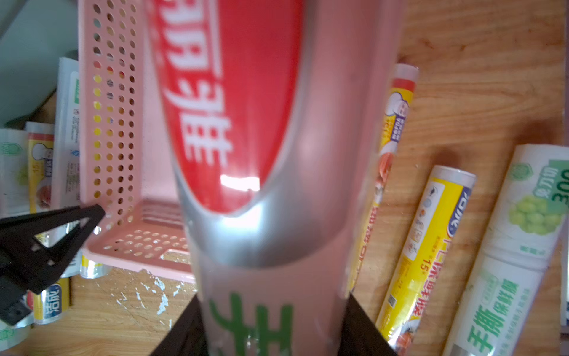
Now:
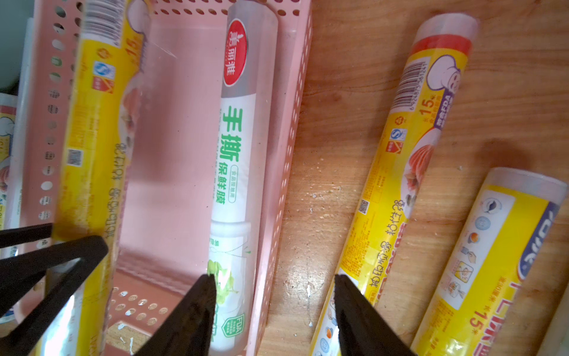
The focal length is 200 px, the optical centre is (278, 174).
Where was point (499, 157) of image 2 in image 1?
[440, 157]
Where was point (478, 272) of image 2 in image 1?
[425, 235]
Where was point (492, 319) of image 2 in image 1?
[434, 263]
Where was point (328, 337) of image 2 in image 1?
hidden
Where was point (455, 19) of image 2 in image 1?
[405, 68]
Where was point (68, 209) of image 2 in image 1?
moved
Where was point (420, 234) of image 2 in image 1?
[391, 214]
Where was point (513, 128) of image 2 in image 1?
[449, 137]
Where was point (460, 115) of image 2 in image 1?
[415, 129]
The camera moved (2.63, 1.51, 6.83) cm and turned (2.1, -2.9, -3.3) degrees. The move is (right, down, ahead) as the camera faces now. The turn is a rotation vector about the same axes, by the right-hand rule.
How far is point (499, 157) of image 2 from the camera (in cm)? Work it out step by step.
Same point in image 1: (440, 157)
Lens distortion: small
Corrected for the turn = (440, 157) rotated by (-2.1, 2.9, 3.3) degrees = (458, 174)
Shift in x = 458 - 499 = -41 px
Pixels from centre = 458 - 278 = 180 px
Depth = (focal length * move right - pixels from centre * move ahead) / shift = (200 * 2.63 - 180 * 6.83) / (-41) = (526 - 1229.4) / (-41) = -703.4 / (-41) = 17.2 cm
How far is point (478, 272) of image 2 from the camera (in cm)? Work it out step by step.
Same point in image 1: (425, 235)
Lens distortion: small, but non-square pixels can throw off triangulation
Depth by eye ≈ 14.8 cm
